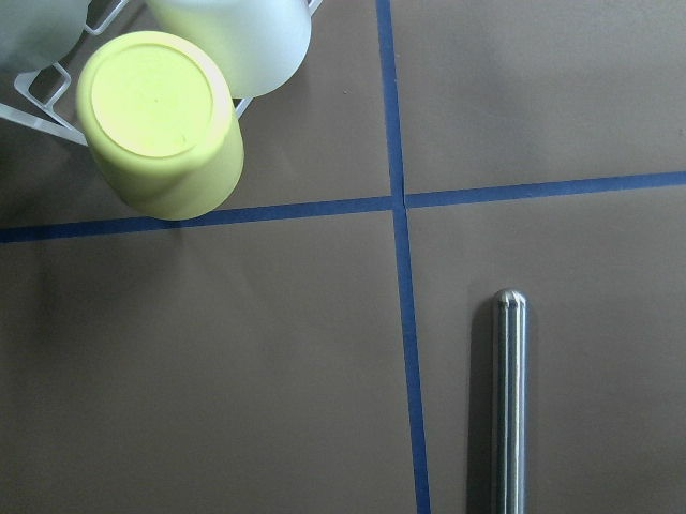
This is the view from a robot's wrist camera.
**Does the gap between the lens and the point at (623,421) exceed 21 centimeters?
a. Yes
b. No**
a

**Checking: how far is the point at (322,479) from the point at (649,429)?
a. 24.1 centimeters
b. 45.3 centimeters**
a

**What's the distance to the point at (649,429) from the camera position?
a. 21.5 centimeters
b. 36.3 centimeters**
b

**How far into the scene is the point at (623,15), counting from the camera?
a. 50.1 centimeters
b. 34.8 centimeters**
b

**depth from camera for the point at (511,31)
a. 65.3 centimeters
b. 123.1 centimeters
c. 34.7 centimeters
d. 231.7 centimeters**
c

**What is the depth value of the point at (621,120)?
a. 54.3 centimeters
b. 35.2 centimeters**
b

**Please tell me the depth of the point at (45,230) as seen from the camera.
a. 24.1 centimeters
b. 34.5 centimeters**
b

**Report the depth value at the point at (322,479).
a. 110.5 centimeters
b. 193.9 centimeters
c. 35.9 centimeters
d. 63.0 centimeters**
c

